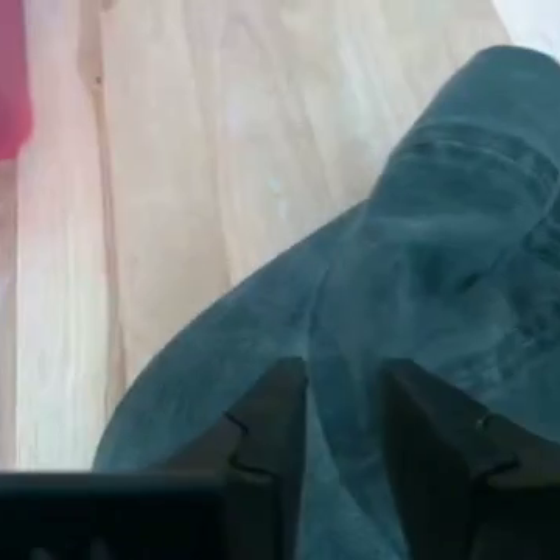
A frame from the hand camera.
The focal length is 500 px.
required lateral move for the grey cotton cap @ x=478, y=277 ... right
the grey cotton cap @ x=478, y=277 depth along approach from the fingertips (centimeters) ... 4.8
